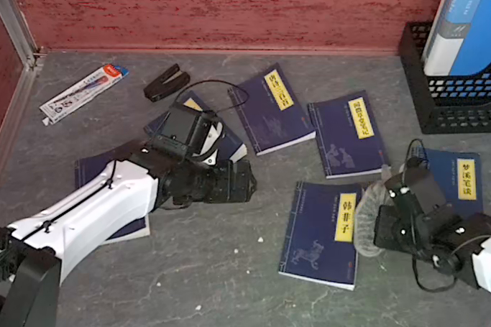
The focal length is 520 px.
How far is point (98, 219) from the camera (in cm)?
53.5
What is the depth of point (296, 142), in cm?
107.1
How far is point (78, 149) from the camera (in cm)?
106.7
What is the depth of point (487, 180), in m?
1.03
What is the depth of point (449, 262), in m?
0.62
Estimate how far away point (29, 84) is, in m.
1.22
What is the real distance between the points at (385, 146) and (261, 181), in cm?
27.0
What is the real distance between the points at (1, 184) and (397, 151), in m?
0.80
